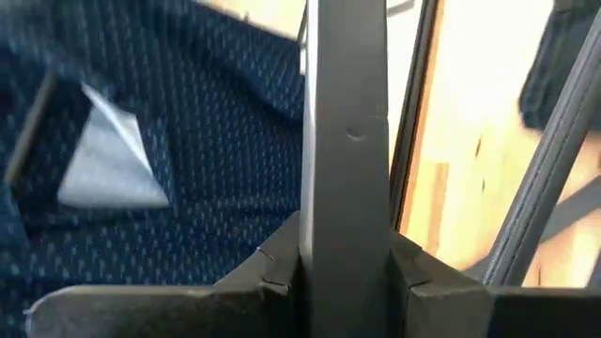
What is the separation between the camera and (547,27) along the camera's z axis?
14.39 inches

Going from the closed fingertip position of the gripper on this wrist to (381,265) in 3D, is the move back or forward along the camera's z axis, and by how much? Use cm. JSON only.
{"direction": "back", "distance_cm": 3.5}

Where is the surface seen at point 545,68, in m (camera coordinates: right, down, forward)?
(0.279, -0.119, 0.345)

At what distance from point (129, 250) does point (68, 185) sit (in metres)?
0.095

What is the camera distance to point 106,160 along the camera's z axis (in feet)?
1.117

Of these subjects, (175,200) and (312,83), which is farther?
(175,200)

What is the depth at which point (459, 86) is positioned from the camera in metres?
0.429

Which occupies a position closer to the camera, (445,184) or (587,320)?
(587,320)

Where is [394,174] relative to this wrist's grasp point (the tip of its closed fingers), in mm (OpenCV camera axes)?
(128, -15, 344)

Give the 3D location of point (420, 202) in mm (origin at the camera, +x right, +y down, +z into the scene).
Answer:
(164, 43, 422)

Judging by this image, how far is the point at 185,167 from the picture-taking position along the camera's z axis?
0.378m

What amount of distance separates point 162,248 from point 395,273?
0.361 metres

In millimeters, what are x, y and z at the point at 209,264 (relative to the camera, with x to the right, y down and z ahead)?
(-121, 121, 395)

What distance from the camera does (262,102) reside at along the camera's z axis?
44.9 centimetres

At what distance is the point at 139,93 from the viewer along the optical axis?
1.131 feet

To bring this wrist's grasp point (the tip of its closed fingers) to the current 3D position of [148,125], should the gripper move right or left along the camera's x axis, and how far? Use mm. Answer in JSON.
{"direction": "left", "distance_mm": 187}

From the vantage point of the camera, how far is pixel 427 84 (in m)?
0.467

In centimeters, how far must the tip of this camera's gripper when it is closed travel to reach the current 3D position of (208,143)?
31.9

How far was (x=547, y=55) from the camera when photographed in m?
0.349

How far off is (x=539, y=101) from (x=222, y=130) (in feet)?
1.252

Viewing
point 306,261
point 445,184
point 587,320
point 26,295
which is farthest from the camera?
point 445,184

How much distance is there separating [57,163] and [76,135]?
3.5cm

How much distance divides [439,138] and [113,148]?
419mm

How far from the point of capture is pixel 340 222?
0.074 meters

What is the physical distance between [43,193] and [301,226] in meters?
0.355

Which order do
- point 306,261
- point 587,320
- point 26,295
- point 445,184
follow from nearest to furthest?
point 587,320, point 306,261, point 26,295, point 445,184

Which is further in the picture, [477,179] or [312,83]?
[477,179]
